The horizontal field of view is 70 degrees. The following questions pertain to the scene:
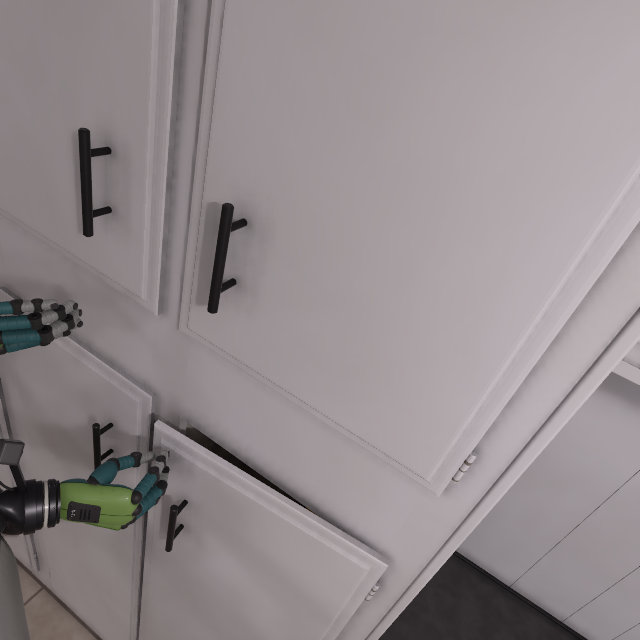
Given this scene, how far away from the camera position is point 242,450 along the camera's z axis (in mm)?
699

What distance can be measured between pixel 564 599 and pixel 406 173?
4.408 ft

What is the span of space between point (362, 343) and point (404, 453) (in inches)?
5.47

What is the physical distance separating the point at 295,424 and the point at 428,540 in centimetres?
22.2

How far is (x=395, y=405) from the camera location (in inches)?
19.36

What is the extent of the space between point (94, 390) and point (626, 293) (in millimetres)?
798

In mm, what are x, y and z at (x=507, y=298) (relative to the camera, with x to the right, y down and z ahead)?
(157, -18, 385)

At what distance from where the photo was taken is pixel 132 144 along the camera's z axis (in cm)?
52.3

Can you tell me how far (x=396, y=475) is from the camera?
0.560m

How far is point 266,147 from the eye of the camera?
439mm

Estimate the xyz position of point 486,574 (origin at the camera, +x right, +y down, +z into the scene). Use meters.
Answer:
(0.477, 0.728, 1.315)

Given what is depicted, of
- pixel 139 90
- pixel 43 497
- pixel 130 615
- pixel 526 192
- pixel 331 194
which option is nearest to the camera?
pixel 526 192

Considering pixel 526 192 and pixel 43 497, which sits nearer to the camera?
pixel 526 192

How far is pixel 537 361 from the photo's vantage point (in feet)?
1.357

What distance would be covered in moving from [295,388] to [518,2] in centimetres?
41.9

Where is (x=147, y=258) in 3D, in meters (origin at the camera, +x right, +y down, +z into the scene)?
(-0.225, -0.080, 0.599)

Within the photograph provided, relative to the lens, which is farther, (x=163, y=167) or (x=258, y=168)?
(x=163, y=167)

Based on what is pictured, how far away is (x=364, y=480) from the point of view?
23.31 inches

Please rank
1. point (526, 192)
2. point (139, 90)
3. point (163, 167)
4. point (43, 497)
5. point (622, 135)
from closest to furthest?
point (622, 135) < point (526, 192) < point (139, 90) < point (163, 167) < point (43, 497)

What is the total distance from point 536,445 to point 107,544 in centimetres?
106.7

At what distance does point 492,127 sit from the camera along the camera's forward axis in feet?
1.109

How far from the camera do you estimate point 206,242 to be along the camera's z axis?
0.529m

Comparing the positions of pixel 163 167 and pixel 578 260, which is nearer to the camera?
pixel 578 260
